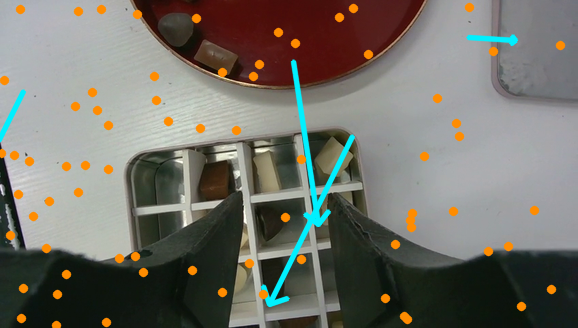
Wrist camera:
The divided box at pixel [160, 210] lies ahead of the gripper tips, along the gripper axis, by 3.3 cm.
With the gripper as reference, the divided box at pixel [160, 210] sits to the left.
